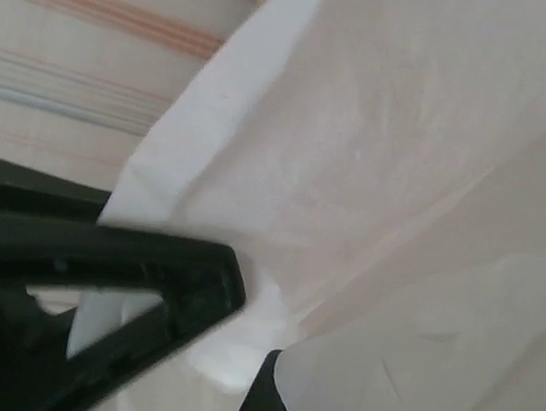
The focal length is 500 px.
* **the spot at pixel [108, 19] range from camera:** 0.545 metres
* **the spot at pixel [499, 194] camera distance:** 0.228 metres
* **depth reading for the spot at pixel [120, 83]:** 0.563 metres
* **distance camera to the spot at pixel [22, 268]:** 0.092 metres
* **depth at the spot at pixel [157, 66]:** 0.576 metres
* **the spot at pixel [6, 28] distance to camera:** 0.508 metres
